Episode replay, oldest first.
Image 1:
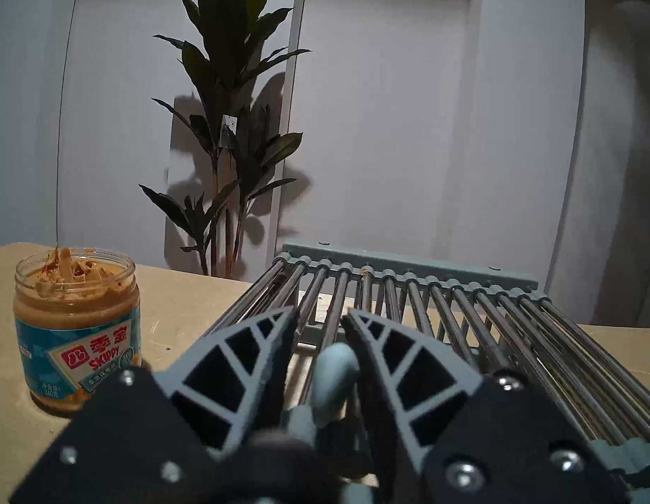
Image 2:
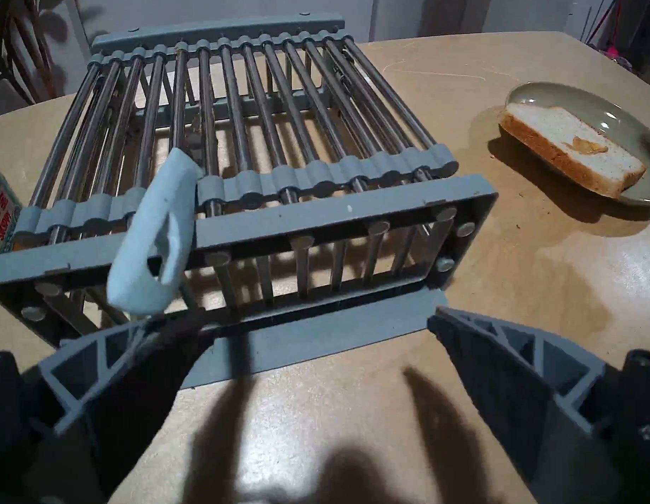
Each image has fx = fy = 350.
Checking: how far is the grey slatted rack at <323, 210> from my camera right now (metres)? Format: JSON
{"value_m": 0.14}

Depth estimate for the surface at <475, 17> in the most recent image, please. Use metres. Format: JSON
{"value_m": 1.79}

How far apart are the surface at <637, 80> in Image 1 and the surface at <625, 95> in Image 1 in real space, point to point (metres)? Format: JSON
{"value_m": 0.12}

